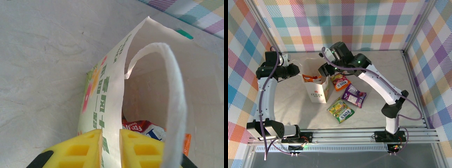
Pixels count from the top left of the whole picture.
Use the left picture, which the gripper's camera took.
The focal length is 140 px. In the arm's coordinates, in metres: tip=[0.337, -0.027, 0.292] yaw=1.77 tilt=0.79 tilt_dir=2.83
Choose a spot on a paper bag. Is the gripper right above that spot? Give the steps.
Paper bag: pixel (112, 87)
Going straight down, the gripper lands at: (60, 120)
Error right in the picture: about 0.021 m
Error up in the picture: about 0.043 m
Picture right, in the arm's axes = (cos(yaw), sin(yaw)) = (cos(1.77), sin(1.77)) = (-0.198, 0.980)
Picture up, in the arm's axes = (-sin(yaw), cos(yaw)) = (-0.980, -0.198)
Move = error right * picture right + error up * picture up = 0.021 * (-0.198, 0.980) + 0.043 * (-0.980, -0.198) = (-0.046, 0.012) m
Goal = tip + move = (0.337, -0.027) + (-0.046, 0.012) = (0.291, -0.015) m
Length of the move = sqrt((-0.046)^2 + 0.012^2) = 0.048 m
Lined up (within 0.02 m)? 0.048 >= 0.02, so no
